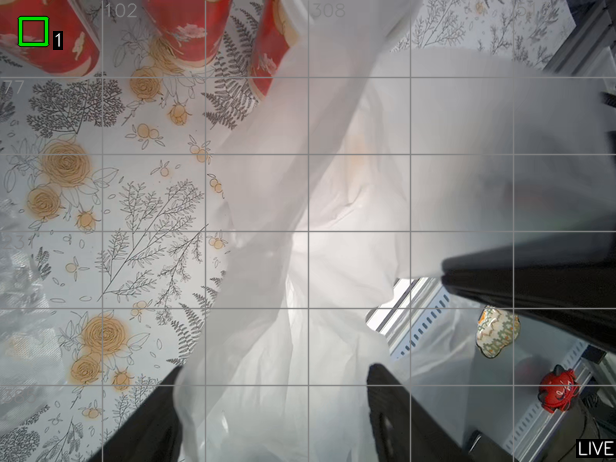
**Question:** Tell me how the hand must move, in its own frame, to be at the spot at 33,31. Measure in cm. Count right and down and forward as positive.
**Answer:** (-14.8, -11.8, +13.1)

